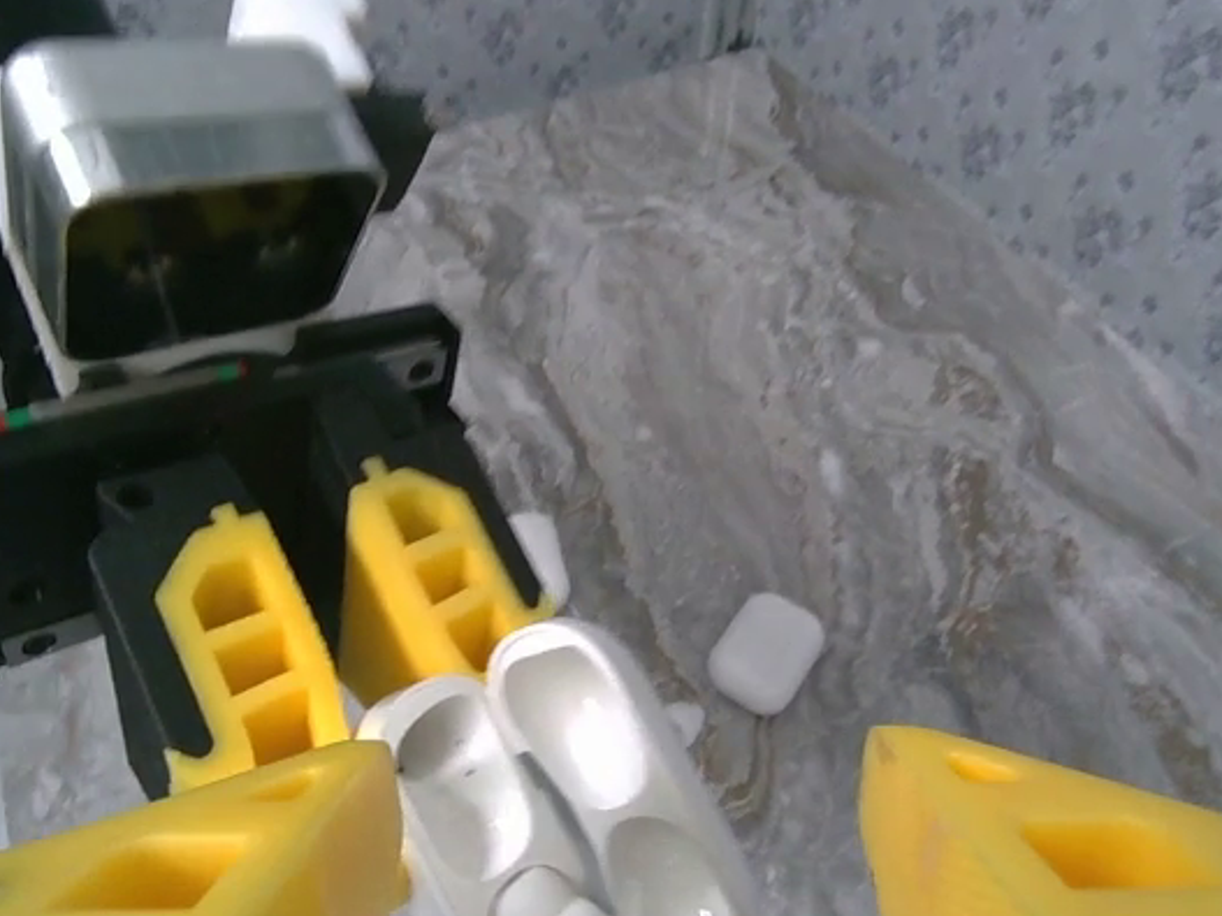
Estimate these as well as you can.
- Tell me how wide the small closed white case seen at (764, 650) is. I need it in cm.
- 4.5 cm
- Measure the open case seen at (571, 768) to the small closed white case seen at (764, 650), straight line. I need it in cm.
- 32.3 cm
- Who's closer to the camera, the small closed white case seen at (764, 650) or the open case seen at (571, 768)?
- the open case
